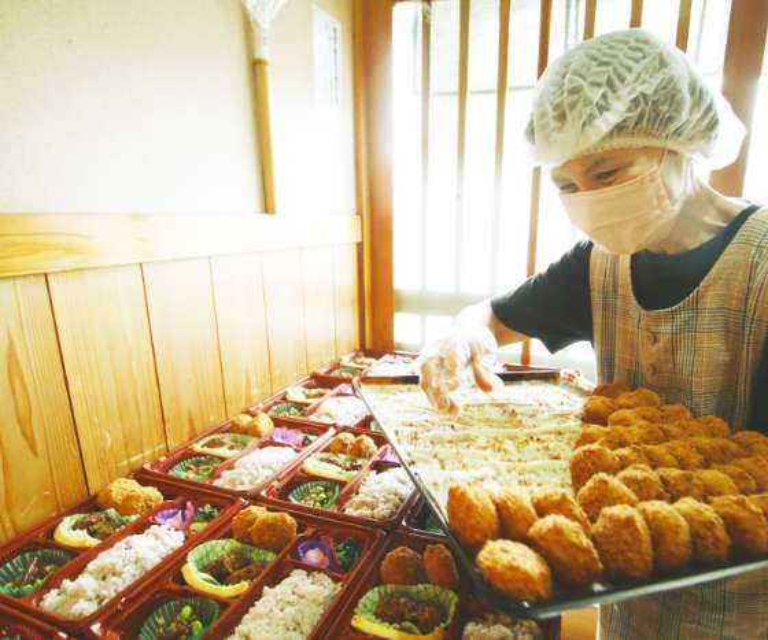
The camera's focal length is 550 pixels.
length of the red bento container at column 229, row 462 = 262mm.
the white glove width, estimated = 111mm.
